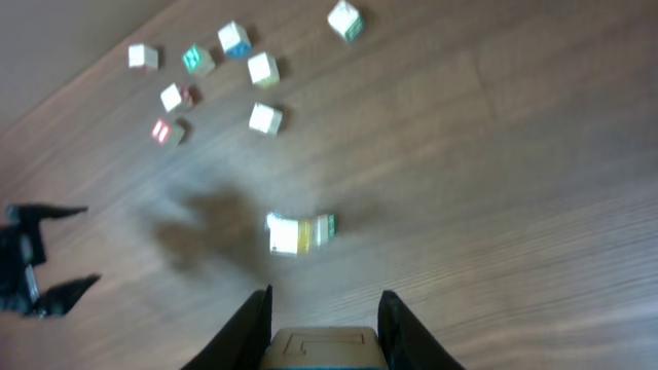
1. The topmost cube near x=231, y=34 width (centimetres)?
about 3.9 cm
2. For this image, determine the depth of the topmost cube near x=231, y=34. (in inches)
about 18.0 in
